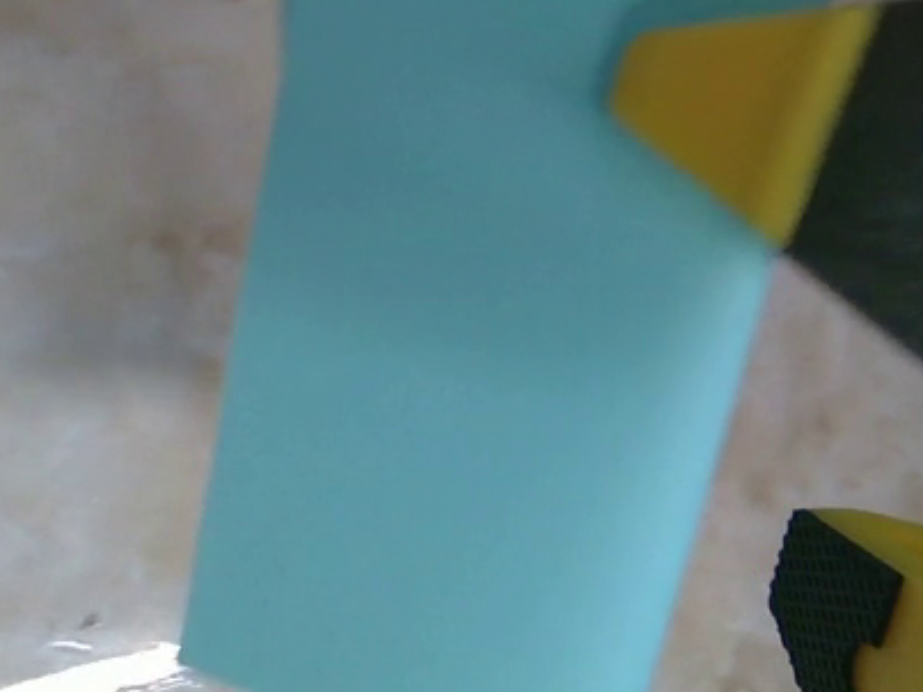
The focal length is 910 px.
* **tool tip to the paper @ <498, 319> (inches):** 2.7
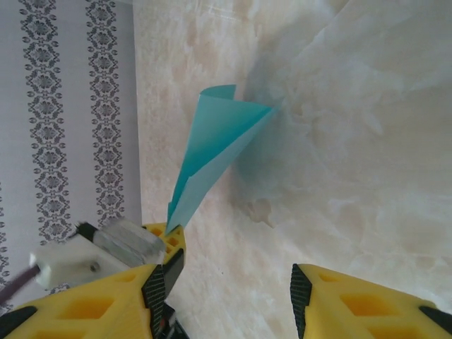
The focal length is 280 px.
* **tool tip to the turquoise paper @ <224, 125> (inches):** 6.7
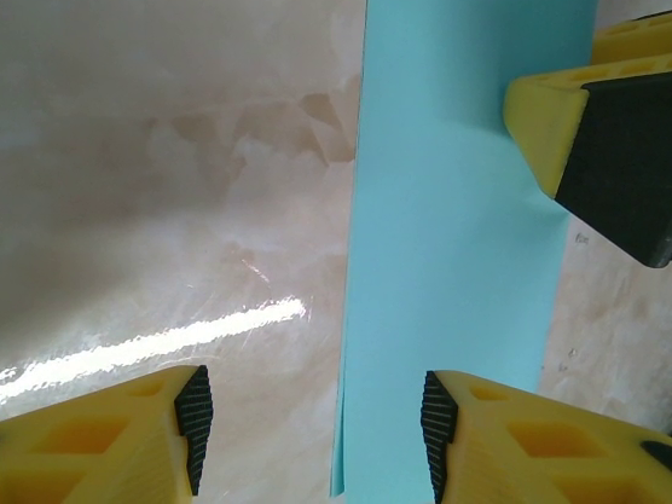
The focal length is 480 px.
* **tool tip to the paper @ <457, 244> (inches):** 4.3
